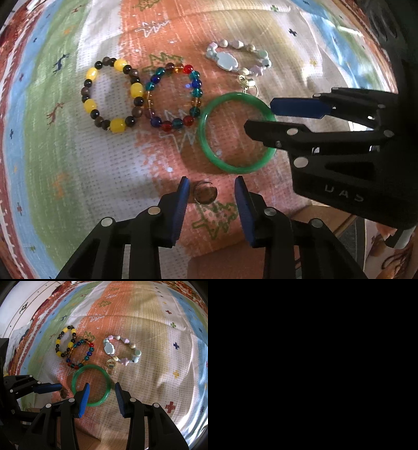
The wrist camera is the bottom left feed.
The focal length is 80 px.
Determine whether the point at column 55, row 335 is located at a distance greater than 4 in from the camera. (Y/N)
Y

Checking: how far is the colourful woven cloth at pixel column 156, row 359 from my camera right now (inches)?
Looks like 4.5 in.

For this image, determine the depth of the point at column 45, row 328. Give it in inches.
Its depth is about 9.7 in.

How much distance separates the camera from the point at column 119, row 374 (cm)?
12.6 cm from the camera.

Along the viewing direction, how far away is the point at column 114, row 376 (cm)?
Approximately 12.7 cm.

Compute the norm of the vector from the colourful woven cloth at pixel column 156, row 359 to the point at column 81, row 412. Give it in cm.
My estimate is 13.2 cm.

